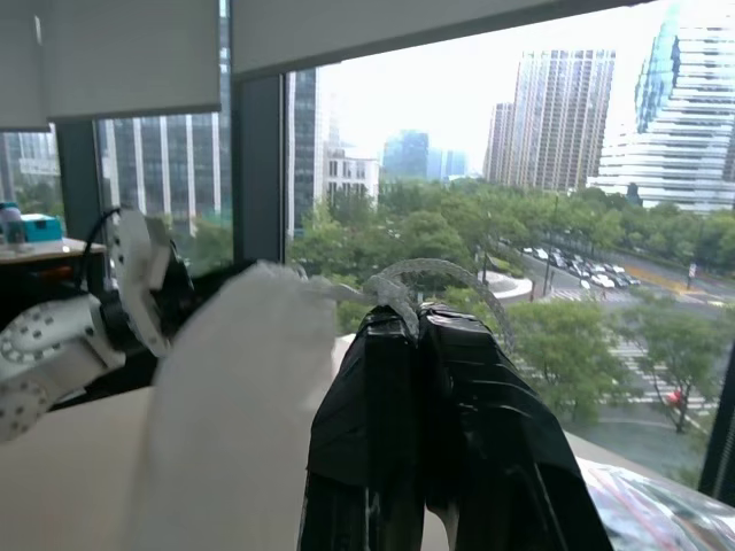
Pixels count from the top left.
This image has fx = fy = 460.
The camera sees the point at 473,379 at a depth of 6.7cm.
The actual distance between the point at 369,343 and the point at 520,390 is close to 2.4cm.
The point at 520,390 is at a depth of 6.6cm.
The z-distance from the camera to the point at 454,324 is 8.1cm.
Relative to the camera, the point at 369,343 sits at a depth of 7.3cm.
